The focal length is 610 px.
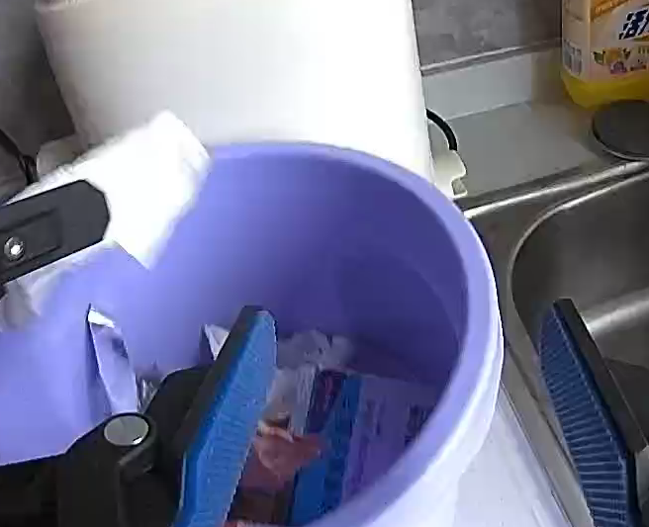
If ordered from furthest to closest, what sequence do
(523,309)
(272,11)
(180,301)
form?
(523,309), (180,301), (272,11)

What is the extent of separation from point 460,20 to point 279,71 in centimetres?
29.7

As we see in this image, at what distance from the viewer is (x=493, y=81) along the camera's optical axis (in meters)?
0.53

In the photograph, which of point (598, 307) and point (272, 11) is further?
point (598, 307)

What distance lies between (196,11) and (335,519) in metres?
0.21

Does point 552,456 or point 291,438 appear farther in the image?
point 552,456

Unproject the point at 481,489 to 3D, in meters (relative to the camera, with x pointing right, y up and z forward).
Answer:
(0.078, -0.122, 0.298)

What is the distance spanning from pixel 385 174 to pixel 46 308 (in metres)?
0.15

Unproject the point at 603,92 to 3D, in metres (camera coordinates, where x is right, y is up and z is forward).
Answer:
(0.249, 0.148, 0.487)

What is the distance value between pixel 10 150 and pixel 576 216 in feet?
1.66

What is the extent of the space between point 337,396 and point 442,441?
0.336 ft

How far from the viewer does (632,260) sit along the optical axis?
0.50 meters

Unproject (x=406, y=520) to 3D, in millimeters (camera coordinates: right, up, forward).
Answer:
(18, -65, 143)

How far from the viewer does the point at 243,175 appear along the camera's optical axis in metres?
0.27

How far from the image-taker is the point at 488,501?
0.962ft

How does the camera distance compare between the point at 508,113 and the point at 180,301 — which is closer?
the point at 180,301

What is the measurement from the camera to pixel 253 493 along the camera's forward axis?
0.763ft

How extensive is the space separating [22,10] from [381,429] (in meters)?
0.43

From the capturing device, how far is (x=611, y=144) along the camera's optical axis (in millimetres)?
465

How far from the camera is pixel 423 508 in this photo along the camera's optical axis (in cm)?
14.6

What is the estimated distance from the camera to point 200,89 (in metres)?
0.27

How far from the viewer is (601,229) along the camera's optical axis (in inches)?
18.53

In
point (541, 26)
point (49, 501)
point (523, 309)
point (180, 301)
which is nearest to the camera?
point (49, 501)
